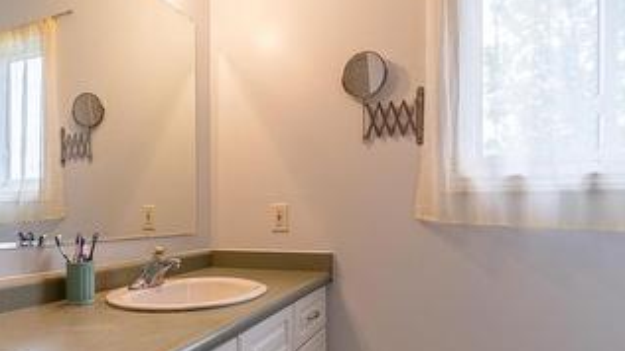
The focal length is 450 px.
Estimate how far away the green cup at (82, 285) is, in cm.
122.9
